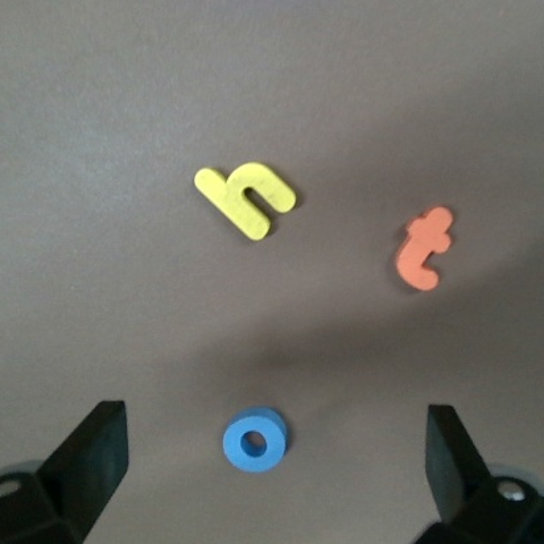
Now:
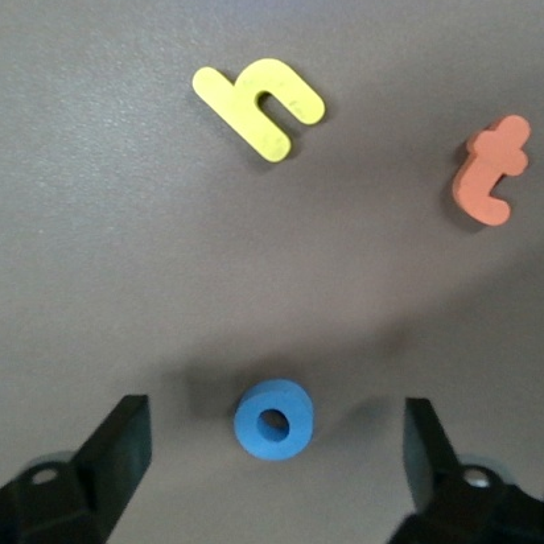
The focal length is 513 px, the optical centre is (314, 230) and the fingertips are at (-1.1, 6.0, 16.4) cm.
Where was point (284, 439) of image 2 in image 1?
[262, 455]
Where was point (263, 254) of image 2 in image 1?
[248, 307]
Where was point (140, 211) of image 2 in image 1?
[150, 274]
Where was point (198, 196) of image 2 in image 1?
[197, 263]
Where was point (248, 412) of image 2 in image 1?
[234, 433]
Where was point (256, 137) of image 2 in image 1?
[242, 221]
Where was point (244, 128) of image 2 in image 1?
[233, 214]
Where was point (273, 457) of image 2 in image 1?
[254, 469]
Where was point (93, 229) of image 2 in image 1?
[112, 286]
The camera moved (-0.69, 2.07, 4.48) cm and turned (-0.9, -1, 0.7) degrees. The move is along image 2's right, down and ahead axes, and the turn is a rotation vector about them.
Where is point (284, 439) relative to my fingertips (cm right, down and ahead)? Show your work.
Match in image 1: (262, 455)
Lens distortion: small, but the shift is too small to rely on once the turn is undone
Depth ≈ 16.0 cm
Right of the camera = (x - centre x) · depth / focal length = (284 - 314) · 16.0 / 513 = -0.9 cm
Down from the camera = (y - centre y) · depth / focal length = (439 - 230) · 16.0 / 513 = 6.5 cm
From the fingertips = (right, down, depth) - fingertips = (-0.9, 6.5, 16.0) - (-1.1, 6.0, 16.4) = (0.2, 0.5, -0.4) cm
Is that point where the fingertips would close? yes
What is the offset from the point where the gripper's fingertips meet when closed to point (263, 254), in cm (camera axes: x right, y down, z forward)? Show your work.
Match in image 1: (248, 307)
Lens distortion: small
Corrected for the turn = (248, 307) rotated by (0.9, 1, -0.7) degrees = (258, 299)
Parallax in y = 299 - 254 = 45 px
Pixels from centre = 299 - 230 = 69 px
Depth = (focal length · move down - pixels from centre · move ahead) / parallax = (513 · 2.07 - 69 · 4.48) / 45 = (1061.91 - 309.12) / 45 = 752.79 / 45 = 16.7 cm
Right of the camera = (x - centre x) · depth / focal length = (263 - 314) · 16.7 / 513 = -1.7 cm
Down from the camera = (y - centre y) · depth / focal length = (254 - 230) · 16.7 / 513 = 0.8 cm
From the fingertips = (right, down, depth) - fingertips = (-1.7, 0.8, 16.7) - (-1.1, 6.0, 16.4) = (-0.6, -5.2, 0.3) cm
Is that point where the fingertips would close? no
